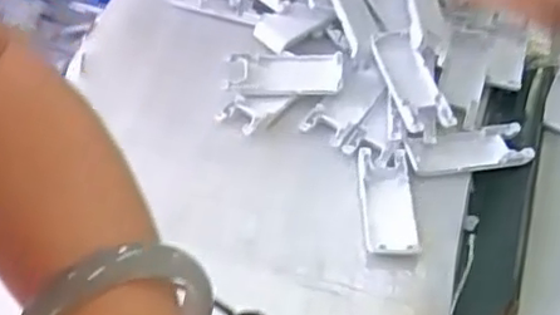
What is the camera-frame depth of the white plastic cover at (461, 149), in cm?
65.6
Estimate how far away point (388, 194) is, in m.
0.61
